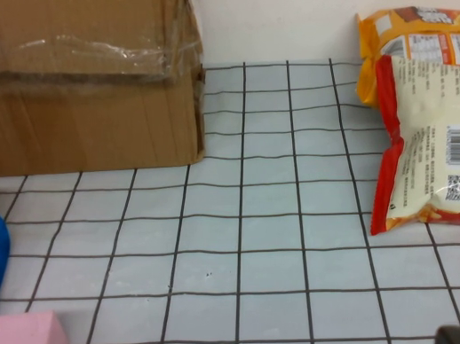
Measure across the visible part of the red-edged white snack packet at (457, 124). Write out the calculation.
True size ≈ 12.3 cm
Edges: (457, 66), (457, 222)
Size in pixels = 222 − 66 = 156 px
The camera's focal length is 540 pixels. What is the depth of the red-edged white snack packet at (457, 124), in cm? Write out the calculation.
Distance from the camera = focal length × true size / size in pixels = 540 × 12.3 / 156 = 42.6 cm
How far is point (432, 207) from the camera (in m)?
0.400
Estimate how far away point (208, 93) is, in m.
0.578
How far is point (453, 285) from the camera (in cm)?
38.8
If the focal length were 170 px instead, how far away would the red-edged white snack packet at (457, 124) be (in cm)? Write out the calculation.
Distance from the camera = focal length × true size / size in pixels = 170 × 12.3 / 156 = 13.4 cm
